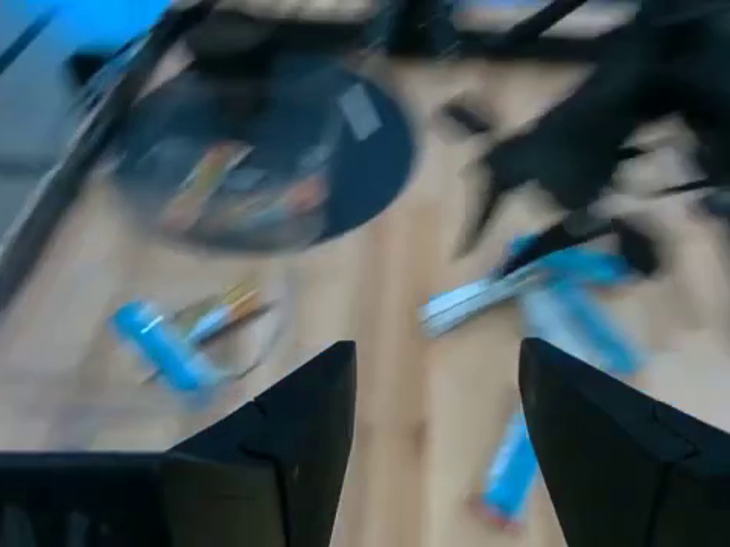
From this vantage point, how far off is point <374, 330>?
45.7 cm.

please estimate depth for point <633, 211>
53.9 cm.

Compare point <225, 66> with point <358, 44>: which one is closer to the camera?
Point <225, 66>.

